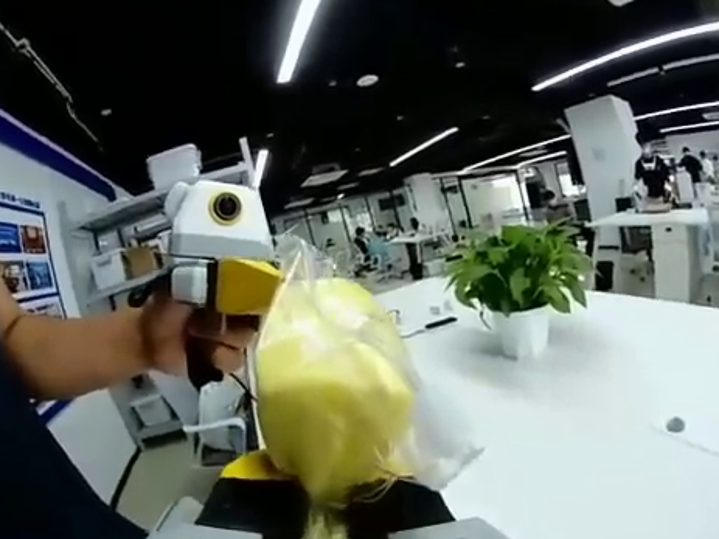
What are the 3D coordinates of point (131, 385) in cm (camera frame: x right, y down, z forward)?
(-184.0, 91.8, 205.6)

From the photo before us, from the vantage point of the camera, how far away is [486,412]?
0.548m

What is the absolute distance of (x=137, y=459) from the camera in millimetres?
1816

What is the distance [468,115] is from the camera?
458.8 centimetres

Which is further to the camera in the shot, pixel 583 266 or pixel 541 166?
pixel 541 166

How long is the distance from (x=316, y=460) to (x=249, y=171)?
2.405 meters

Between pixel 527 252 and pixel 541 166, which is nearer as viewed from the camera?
pixel 527 252

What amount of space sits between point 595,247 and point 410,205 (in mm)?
3354

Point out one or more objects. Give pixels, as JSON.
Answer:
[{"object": "bagged yellow block", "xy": [331, 389]}, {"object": "clear plastic bag", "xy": [435, 435]}, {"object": "white table", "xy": [603, 479]}]

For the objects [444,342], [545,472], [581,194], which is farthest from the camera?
[581,194]

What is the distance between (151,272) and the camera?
1985 millimetres

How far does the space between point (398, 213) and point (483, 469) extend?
563.7 centimetres

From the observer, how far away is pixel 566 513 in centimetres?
26.1

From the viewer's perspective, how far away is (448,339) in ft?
3.167

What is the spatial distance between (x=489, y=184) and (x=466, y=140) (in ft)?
3.019

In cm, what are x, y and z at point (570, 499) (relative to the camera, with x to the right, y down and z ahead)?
(28.9, 28.5, 28.0)

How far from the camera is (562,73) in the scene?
9.423ft

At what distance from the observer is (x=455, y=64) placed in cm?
306.4
